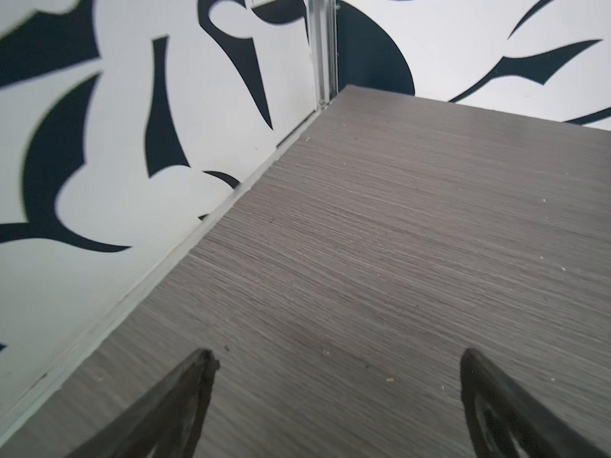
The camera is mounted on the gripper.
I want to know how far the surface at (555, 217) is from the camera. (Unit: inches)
Roughly 8.2 inches.

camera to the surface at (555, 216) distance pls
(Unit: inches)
Roughly 8.2 inches.

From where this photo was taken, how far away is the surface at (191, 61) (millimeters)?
Roughly 259 millimeters.

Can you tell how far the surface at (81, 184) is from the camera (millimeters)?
Roughly 220 millimeters.

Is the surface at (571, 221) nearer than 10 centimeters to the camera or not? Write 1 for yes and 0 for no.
0

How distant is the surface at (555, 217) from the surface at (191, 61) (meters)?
Roughly 0.370 meters.

